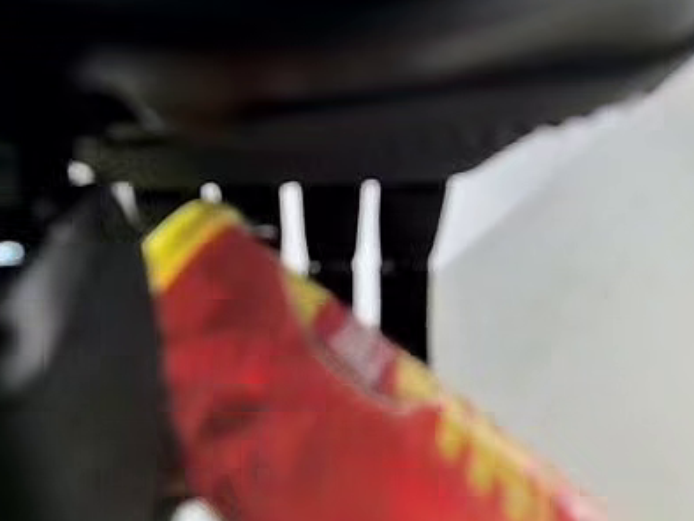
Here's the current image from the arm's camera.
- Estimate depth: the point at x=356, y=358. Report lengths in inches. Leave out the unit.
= 4.0
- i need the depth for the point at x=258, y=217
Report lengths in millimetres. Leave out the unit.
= 109
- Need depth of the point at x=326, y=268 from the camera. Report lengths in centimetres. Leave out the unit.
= 12.3
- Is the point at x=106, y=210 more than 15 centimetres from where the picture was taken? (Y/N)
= N
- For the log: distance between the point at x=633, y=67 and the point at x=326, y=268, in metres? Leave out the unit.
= 0.075
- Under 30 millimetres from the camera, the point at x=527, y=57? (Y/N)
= N
